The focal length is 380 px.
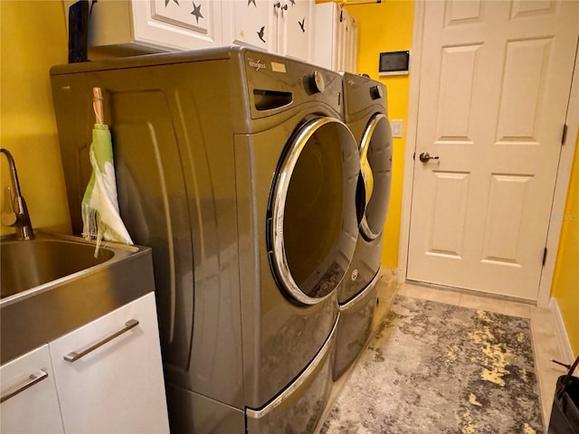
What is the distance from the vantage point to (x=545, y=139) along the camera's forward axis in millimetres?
2275

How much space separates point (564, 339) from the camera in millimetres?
1981

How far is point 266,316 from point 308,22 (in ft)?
5.65

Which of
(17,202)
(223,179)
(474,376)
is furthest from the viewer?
(474,376)

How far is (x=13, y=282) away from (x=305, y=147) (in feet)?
3.10

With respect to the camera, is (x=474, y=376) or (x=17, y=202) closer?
(x=17, y=202)

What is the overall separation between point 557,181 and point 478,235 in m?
0.56

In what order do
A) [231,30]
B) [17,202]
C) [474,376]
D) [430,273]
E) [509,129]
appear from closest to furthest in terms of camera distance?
[17,202] → [231,30] → [474,376] → [509,129] → [430,273]

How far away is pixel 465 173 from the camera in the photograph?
2514 millimetres

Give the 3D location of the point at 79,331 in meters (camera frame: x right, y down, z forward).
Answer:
(-0.46, 0.25, 0.82)

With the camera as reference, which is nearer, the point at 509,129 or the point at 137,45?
the point at 137,45

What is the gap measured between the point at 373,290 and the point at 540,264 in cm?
125

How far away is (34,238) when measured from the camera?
1156 mm

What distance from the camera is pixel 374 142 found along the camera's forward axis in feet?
5.88

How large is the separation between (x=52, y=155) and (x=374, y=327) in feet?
5.89

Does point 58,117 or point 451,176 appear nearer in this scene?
point 58,117

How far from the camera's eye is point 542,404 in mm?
1576

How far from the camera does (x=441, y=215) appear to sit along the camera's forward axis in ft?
8.66

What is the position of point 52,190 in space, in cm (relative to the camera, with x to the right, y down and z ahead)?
(-80, -9, 128)

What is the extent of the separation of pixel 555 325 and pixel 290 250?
6.41 feet

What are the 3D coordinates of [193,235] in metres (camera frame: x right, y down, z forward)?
(-0.26, 0.05, 1.02)

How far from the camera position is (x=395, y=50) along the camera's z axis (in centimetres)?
255

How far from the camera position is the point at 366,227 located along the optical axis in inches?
68.6
